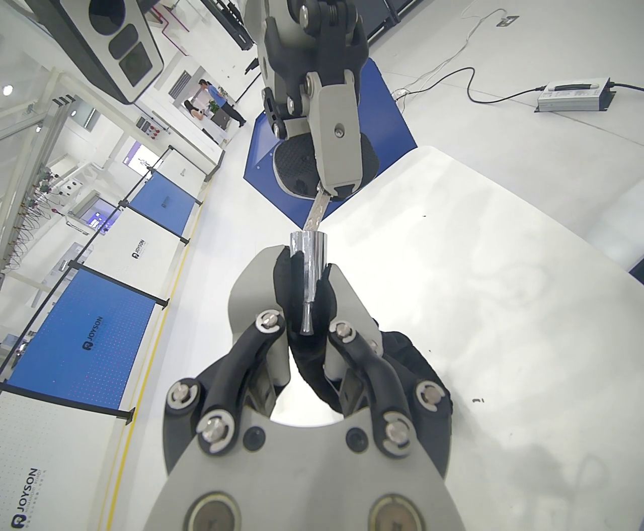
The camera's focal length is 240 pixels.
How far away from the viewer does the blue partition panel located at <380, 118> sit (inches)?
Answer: Approximately 22.7 inches
